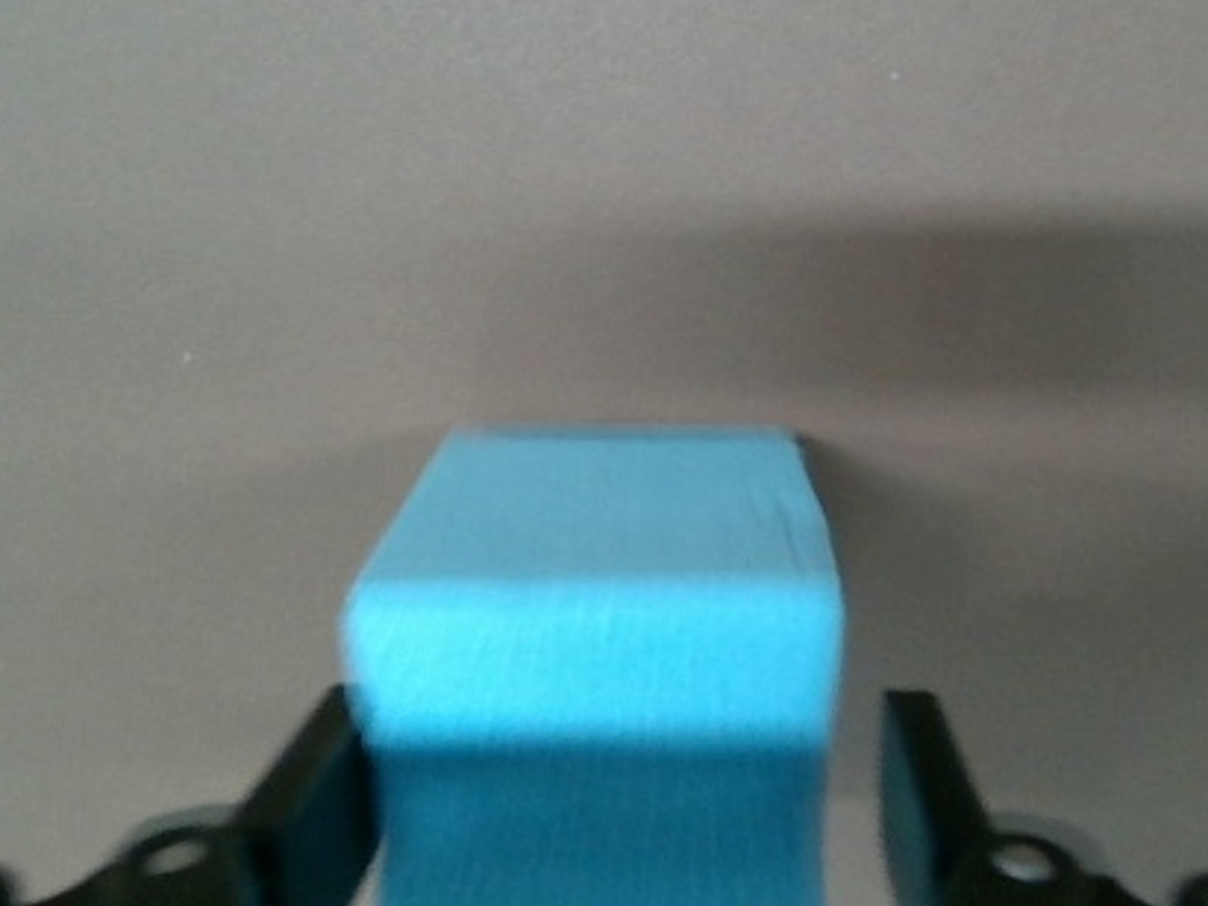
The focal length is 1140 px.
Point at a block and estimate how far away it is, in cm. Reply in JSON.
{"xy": [595, 622], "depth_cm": 14.3}
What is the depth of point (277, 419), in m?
0.215
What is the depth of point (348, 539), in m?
0.219
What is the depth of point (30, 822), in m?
0.244
